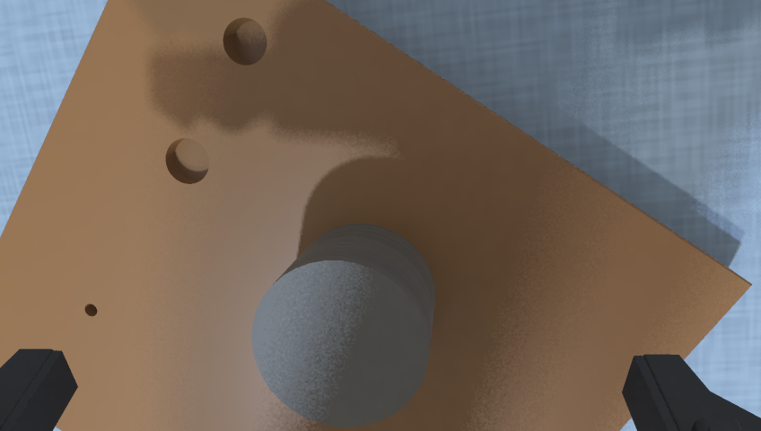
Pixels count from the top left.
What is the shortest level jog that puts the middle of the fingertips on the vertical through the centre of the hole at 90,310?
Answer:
110 mm
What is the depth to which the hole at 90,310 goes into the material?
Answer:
4 mm
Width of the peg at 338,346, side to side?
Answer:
48 mm
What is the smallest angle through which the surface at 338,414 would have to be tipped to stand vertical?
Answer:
90°
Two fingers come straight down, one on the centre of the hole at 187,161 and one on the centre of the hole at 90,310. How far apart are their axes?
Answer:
67 mm
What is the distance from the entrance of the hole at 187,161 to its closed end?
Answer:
6 mm
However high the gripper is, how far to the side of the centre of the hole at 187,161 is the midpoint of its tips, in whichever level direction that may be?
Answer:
73 mm
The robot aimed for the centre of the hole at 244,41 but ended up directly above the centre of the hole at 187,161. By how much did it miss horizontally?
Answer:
43 mm
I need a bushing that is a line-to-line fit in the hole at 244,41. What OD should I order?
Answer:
14 mm
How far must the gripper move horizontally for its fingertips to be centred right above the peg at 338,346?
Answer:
16 mm
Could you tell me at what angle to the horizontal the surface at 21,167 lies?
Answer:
0°
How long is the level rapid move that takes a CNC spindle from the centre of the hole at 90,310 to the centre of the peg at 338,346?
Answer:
99 mm
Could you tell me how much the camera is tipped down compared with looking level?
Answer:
75°
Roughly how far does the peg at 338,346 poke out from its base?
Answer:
39 mm
